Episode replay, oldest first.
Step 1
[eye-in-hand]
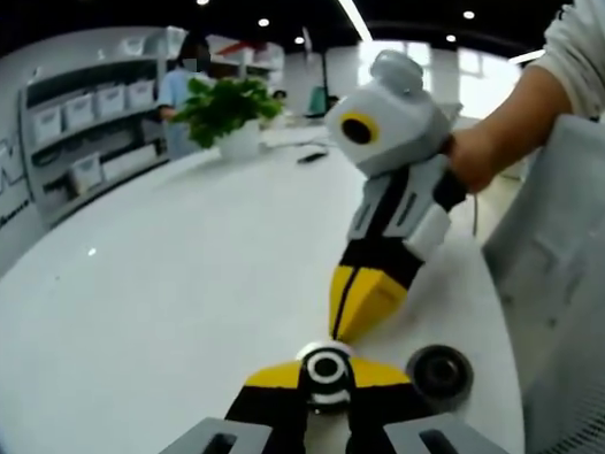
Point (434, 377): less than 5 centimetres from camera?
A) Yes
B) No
B
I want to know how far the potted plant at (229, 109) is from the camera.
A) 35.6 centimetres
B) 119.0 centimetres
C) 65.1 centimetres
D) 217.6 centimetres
C
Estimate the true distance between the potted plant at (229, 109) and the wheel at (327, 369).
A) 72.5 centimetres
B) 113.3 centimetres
A
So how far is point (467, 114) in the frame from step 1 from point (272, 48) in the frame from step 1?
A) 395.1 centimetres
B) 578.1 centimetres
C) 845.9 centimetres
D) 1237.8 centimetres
A
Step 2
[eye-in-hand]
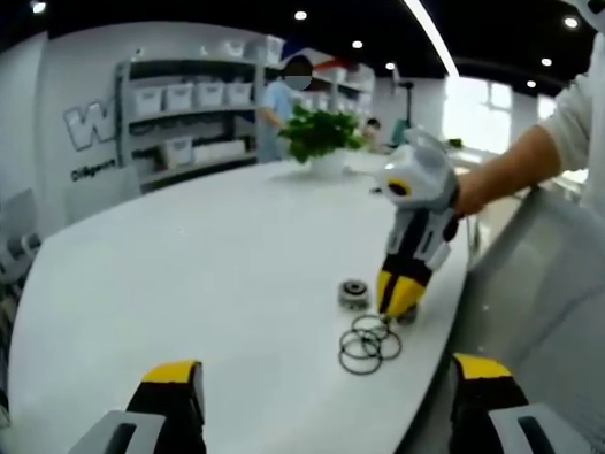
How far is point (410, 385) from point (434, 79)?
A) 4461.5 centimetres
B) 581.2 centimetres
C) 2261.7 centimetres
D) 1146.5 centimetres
B
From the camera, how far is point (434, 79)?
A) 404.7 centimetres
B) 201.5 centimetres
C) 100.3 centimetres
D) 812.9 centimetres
A
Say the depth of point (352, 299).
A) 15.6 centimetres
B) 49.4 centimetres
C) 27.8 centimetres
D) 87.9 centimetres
C
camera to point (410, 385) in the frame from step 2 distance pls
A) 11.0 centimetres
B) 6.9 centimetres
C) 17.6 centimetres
C
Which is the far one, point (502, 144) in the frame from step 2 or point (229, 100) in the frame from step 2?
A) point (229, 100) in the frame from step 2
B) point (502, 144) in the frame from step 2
B
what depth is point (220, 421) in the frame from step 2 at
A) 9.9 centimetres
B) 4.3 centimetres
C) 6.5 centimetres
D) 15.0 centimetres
D
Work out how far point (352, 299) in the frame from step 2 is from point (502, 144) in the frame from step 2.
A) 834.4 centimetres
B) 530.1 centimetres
B
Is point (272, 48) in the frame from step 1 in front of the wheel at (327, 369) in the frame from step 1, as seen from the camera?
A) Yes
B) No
B
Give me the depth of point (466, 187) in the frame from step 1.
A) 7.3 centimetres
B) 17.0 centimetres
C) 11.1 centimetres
B
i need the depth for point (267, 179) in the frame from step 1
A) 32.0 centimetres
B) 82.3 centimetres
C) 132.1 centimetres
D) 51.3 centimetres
D
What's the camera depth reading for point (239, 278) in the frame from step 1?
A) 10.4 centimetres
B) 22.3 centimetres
B
